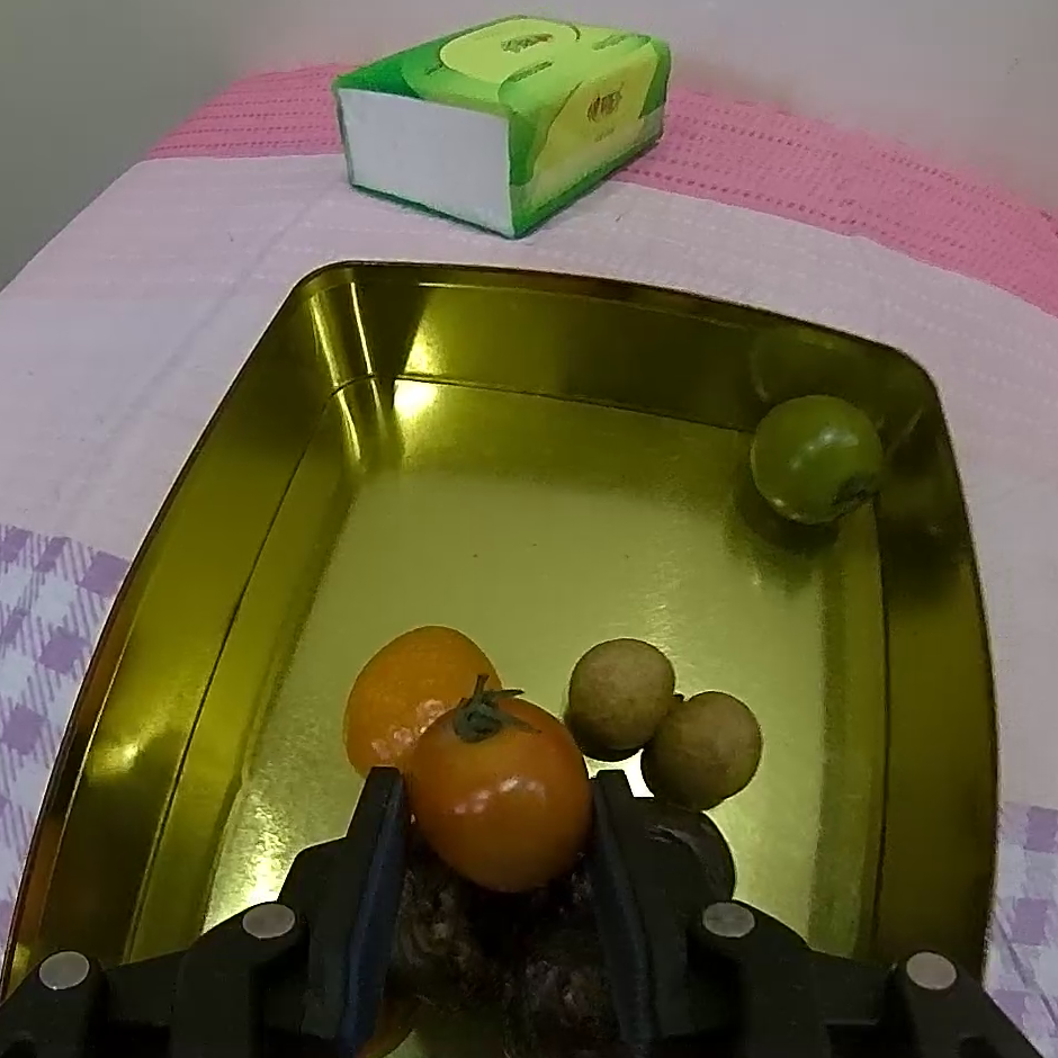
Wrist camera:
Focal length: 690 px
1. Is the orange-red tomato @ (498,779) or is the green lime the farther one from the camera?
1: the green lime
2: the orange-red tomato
1: the green lime
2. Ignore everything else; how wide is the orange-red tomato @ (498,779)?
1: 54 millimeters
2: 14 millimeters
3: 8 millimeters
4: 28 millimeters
4: 28 millimeters
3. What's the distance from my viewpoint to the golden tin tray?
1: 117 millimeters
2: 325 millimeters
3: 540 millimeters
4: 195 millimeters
4: 195 millimeters
